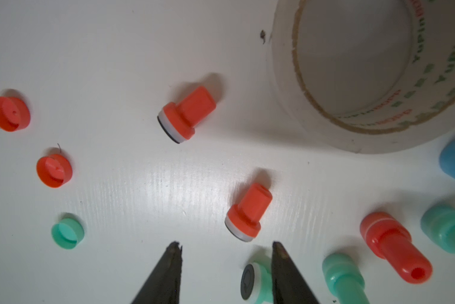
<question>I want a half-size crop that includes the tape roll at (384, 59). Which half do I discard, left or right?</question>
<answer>Left.</answer>
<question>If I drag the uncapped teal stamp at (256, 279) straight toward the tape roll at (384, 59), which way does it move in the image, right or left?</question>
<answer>Right.</answer>
